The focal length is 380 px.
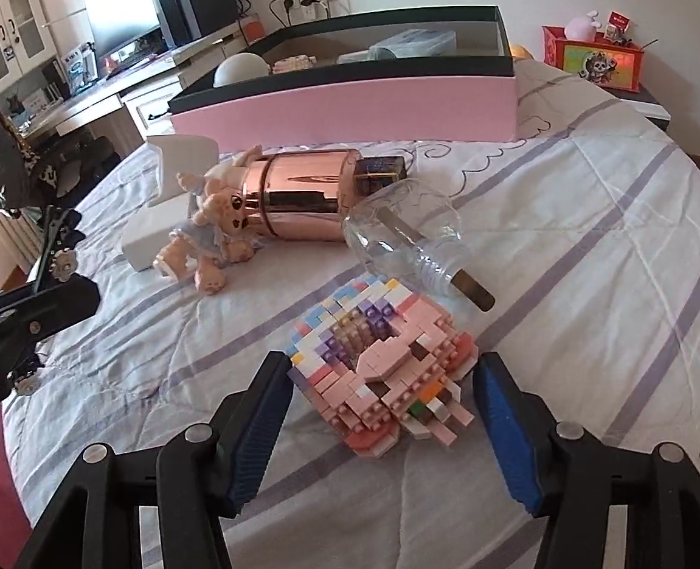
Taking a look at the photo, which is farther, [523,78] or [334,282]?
[523,78]

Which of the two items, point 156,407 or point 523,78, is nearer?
point 156,407

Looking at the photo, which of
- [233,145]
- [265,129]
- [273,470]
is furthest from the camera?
[233,145]

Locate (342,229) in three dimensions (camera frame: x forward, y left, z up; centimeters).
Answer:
(16.8, 0.4, 2.5)

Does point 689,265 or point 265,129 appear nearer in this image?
point 689,265

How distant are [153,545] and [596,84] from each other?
1396 mm

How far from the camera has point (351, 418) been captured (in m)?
0.10

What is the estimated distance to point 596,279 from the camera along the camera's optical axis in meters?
0.13

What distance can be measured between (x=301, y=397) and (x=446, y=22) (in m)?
0.42

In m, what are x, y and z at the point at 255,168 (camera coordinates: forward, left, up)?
(0.177, 0.048, 0.057)

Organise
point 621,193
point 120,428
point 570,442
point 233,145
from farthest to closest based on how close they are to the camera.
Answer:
1. point 233,145
2. point 621,193
3. point 120,428
4. point 570,442

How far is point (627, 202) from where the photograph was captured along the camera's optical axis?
0.16m

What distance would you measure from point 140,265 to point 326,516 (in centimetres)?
18.2

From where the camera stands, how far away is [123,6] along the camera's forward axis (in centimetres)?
106.9

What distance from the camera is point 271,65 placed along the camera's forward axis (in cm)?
39.5

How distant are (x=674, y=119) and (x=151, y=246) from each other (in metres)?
1.78

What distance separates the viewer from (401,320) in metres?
0.11

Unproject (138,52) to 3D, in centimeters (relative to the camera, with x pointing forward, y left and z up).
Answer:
(131.8, 103.8, 107.4)

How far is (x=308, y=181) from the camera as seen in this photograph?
16.5 centimetres

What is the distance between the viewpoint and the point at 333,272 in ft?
0.57

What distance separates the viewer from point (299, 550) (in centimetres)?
9.5

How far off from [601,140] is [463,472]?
22.3 centimetres

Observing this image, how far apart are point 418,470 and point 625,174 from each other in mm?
197
